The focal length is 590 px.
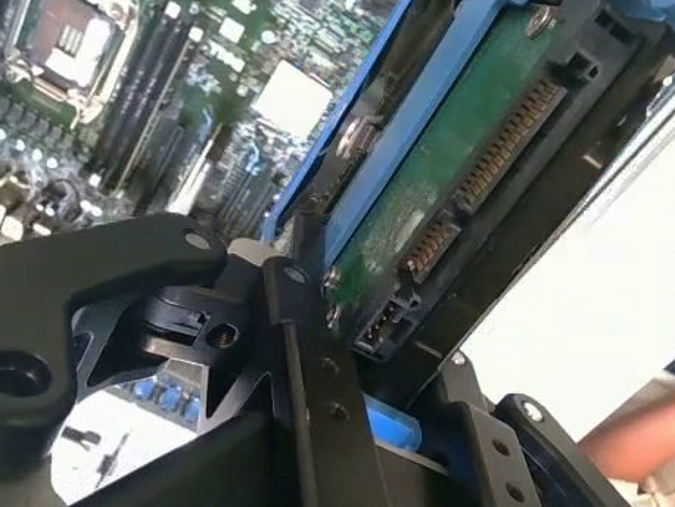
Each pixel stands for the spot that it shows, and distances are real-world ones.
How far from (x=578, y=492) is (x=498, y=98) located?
0.234 ft

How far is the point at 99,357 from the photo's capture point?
9.7 centimetres

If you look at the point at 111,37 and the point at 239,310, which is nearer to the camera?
the point at 239,310

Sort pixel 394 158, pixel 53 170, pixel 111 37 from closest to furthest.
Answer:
pixel 394 158, pixel 111 37, pixel 53 170

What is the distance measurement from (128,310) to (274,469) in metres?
0.041

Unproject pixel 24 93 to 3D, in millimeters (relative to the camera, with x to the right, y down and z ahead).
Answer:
(-241, -123, 449)

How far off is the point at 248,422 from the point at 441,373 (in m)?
0.049

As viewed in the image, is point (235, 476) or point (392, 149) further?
point (392, 149)

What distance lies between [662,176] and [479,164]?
18.50 inches

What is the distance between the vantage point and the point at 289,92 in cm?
44.4

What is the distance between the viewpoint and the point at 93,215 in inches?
19.44

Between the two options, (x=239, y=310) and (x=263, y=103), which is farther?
(x=263, y=103)

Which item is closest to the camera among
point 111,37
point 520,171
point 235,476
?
point 235,476

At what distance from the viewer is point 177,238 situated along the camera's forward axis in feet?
0.347

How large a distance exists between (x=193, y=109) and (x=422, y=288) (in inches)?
15.08

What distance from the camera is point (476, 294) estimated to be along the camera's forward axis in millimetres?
110

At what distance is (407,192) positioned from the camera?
12.1cm

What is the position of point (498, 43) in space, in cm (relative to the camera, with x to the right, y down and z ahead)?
(3.1, -4.0, 11.4)

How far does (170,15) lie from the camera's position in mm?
422

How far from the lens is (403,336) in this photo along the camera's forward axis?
11.5 cm

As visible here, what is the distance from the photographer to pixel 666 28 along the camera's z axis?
0.091m

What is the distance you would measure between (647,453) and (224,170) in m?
0.723

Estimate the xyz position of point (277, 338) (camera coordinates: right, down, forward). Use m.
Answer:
(-0.010, 0.014, 0.095)
